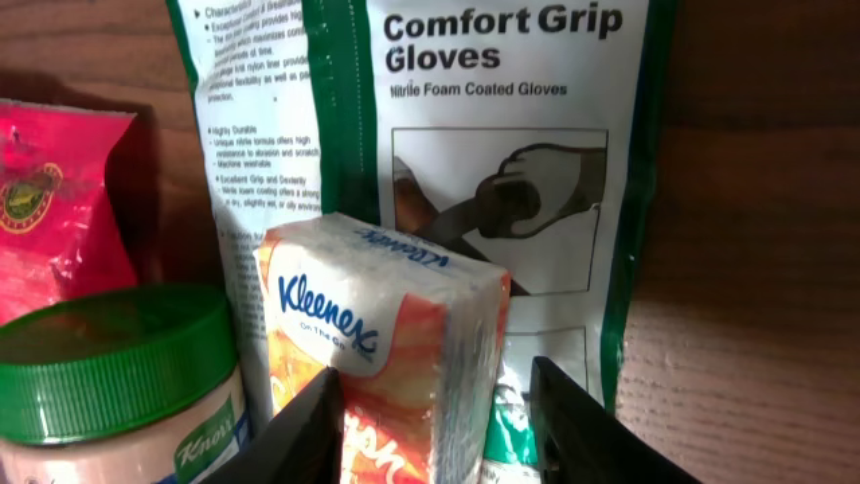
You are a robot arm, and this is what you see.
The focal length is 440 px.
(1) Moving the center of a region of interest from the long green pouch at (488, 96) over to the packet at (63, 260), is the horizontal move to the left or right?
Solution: Left.
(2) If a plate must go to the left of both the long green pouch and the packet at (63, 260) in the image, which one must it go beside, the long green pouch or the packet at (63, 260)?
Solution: The packet.
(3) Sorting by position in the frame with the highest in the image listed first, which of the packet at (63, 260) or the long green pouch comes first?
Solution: The long green pouch.
